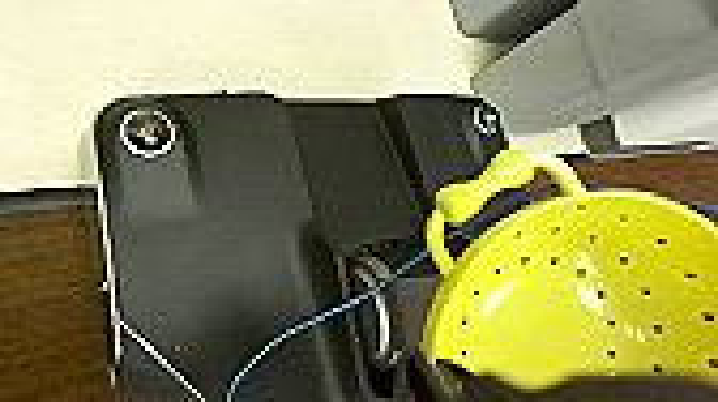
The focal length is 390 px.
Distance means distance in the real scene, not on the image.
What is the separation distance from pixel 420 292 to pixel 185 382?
244 millimetres

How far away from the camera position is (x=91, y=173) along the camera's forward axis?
437 millimetres

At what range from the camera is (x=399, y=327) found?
37.4 centimetres

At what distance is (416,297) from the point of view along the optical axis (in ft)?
1.22

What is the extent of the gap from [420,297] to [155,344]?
0.26 m

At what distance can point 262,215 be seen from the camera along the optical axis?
456mm

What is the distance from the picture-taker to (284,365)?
0.41 meters

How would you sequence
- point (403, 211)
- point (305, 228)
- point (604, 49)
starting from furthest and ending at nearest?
point (604, 49), point (403, 211), point (305, 228)

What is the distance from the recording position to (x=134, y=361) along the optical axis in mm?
372

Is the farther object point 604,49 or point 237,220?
point 604,49

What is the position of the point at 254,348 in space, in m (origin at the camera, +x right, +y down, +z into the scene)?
(-0.110, 0.156, 0.409)

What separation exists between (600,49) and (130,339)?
3.056 ft

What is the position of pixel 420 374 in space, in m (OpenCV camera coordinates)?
(0.019, 0.052, 0.117)

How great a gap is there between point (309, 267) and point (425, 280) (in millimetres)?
144

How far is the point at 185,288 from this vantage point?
40.4 centimetres

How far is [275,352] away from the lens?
0.41 m

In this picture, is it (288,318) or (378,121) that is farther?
(378,121)
